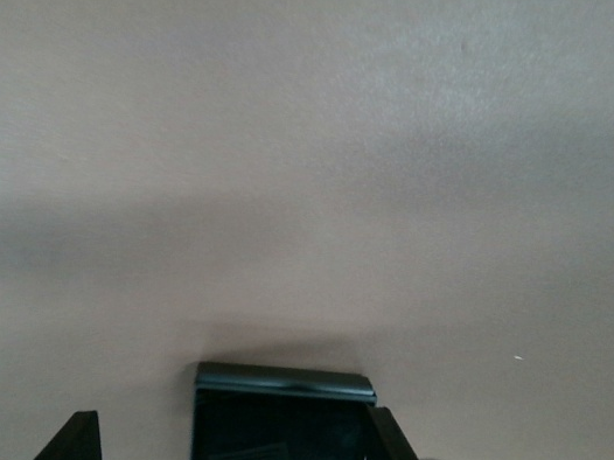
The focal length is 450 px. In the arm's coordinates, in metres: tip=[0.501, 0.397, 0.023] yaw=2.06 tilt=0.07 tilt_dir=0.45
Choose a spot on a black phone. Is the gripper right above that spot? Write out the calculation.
Black phone: at (279, 448)
Where the gripper would land: (233, 417)
Gap right in the picture ≈ 0.017 m
Gap up in the picture ≈ -0.011 m
Picture right, in the arm's axes = (cos(yaw), sin(yaw)) = (cos(2.06), sin(2.06)) = (-0.470, 0.883)
Picture up, in the arm's axes = (-sin(yaw), cos(yaw)) = (-0.883, -0.470)
Move = gap right * picture right + gap up * picture up = 0.017 * (-0.470, 0.883) + (-0.011) * (-0.883, -0.470) = (0.002, 0.020) m
Goal = tip + move = (0.501, 0.397) + (0.002, 0.020) = (0.503, 0.417) m
Distance to move = sqrt(0.002^2 + 0.020^2) = 0.02010 m
Lined up (within 0.02 m)? 0.02010 >= 0.02, so no
